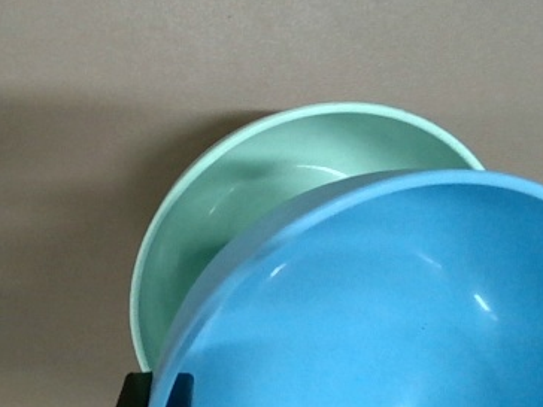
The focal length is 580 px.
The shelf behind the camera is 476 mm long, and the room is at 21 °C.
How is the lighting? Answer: Fairly dim, with soft shadows
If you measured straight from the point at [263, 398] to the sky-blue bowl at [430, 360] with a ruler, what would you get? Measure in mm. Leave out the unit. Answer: 48
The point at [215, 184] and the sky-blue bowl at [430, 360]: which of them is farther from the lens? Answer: point at [215, 184]
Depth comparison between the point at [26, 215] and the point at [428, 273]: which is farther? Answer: point at [26, 215]
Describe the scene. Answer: A glossy blue bowl fills the lower right and overlaps a pale green bowl behind it. They are against a plain brownish surface, with a shadow to the left. Dark gripper tips show at the bottom edge.
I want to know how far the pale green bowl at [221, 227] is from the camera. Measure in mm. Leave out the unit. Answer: 216
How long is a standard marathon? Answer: A standard marathon is 42.195 kilometres long.
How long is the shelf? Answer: 476 mm
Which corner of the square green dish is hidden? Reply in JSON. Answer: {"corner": null, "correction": "The green dish is round, so it has no corners."}
